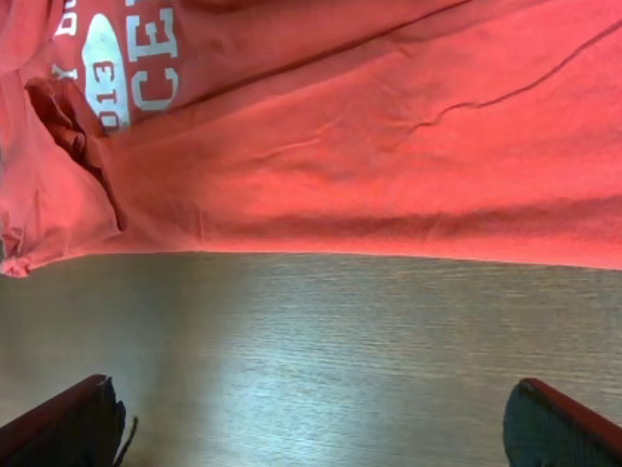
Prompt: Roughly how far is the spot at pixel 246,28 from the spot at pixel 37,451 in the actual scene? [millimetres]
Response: 282 mm.

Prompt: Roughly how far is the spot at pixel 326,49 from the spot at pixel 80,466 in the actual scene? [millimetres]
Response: 246 mm.

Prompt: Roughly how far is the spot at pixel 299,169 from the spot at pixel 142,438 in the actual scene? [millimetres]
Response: 333 mm.

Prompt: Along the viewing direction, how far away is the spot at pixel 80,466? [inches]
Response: 3.2 in.

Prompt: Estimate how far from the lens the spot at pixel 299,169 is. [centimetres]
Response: 29.6 cm.

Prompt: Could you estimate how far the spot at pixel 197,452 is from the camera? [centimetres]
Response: 42.2 cm.

